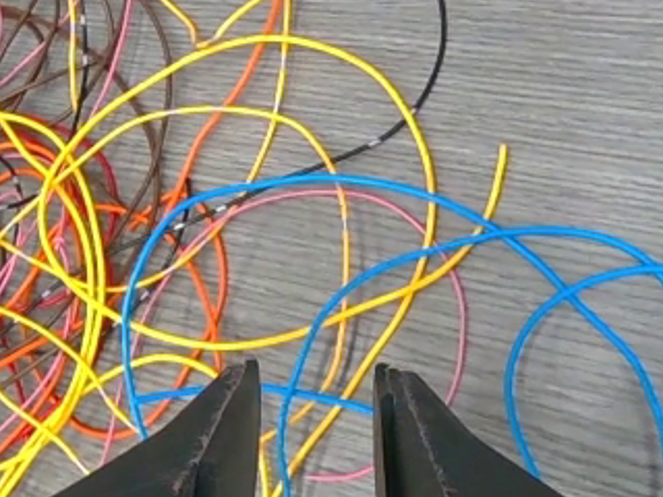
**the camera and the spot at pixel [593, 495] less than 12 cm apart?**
no

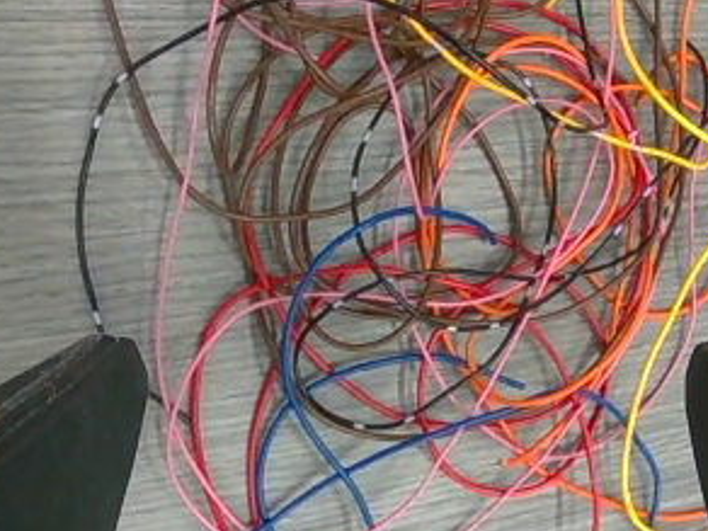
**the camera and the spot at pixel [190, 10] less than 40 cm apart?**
yes

